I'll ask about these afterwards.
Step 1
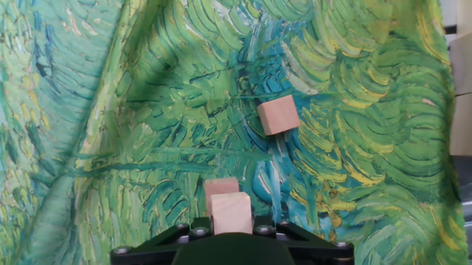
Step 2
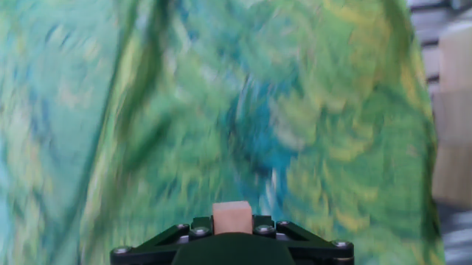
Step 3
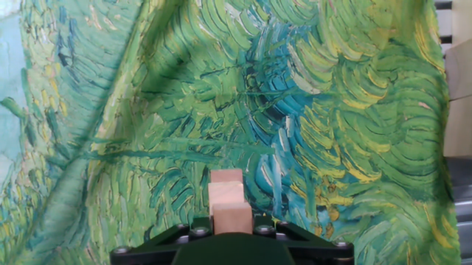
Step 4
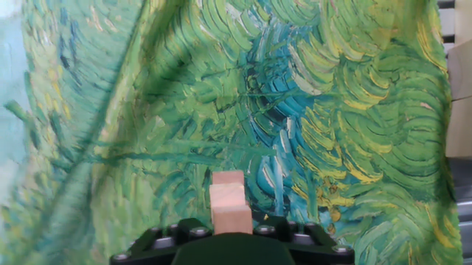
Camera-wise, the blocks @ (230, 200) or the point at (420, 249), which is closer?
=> blocks @ (230, 200)
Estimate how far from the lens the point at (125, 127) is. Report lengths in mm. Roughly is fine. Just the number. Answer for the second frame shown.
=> 329
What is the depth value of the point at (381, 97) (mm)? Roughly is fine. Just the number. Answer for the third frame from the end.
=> 357
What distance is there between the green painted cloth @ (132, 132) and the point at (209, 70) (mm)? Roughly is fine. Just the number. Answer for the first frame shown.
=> 96
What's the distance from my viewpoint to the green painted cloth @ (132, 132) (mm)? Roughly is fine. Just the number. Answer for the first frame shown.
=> 318
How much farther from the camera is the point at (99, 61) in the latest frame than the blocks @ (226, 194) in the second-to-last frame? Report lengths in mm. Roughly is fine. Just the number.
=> 67
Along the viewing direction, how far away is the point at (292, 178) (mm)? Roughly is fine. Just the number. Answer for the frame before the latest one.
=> 348
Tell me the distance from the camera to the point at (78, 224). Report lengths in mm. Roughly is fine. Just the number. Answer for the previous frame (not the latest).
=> 321
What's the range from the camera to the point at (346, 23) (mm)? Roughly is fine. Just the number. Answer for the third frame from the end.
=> 350
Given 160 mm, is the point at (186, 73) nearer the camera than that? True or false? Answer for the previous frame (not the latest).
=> False
